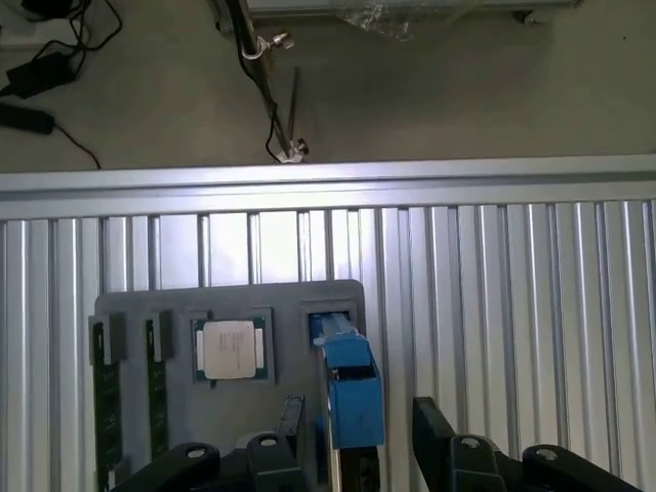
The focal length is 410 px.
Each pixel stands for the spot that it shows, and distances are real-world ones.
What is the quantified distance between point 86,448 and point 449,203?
340 millimetres

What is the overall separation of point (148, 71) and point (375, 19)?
0.687 metres

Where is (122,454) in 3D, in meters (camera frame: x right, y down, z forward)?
(-0.150, 0.150, 0.293)

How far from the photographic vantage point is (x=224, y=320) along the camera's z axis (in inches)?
11.63

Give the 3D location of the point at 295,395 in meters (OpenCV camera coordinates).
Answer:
(-0.024, 0.108, 0.300)

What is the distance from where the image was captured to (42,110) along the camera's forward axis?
3.879ft

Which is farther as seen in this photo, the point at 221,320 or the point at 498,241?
the point at 498,241

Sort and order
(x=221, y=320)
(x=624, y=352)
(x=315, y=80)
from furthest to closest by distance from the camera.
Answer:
(x=315, y=80), (x=624, y=352), (x=221, y=320)

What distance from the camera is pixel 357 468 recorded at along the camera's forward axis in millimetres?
155

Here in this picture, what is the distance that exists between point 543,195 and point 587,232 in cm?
4.7

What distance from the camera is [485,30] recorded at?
125.0cm

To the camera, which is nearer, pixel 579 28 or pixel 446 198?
pixel 446 198

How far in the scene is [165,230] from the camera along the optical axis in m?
0.316

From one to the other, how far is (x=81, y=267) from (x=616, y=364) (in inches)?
16.89

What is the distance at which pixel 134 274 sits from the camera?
31.4 centimetres

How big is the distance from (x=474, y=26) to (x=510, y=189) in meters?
1.176

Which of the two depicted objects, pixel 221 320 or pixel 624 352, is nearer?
pixel 221 320

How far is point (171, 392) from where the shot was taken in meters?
0.299

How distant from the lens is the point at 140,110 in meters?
1.191

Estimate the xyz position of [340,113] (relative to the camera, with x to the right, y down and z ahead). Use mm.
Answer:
(41, -412, 1207)

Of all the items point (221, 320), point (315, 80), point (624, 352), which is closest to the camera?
point (221, 320)

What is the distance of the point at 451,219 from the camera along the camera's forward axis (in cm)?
32.4

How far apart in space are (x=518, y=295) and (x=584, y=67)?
129.2 centimetres
